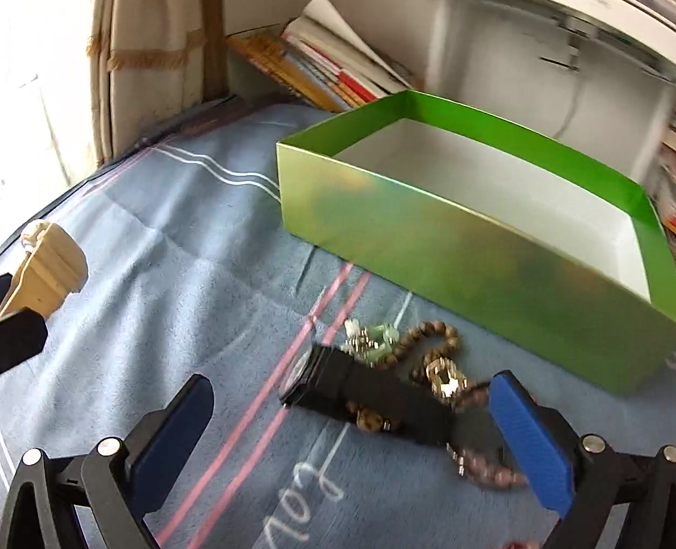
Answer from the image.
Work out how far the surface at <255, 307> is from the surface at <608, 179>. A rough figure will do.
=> Just about 13 inches.
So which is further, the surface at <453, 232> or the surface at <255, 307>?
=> I'd go with the surface at <255, 307>.
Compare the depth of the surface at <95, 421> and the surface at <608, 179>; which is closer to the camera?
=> The surface at <95, 421> is closer.
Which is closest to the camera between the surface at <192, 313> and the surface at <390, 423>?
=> The surface at <390, 423>.
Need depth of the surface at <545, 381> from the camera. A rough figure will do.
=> About 6 inches from the camera.
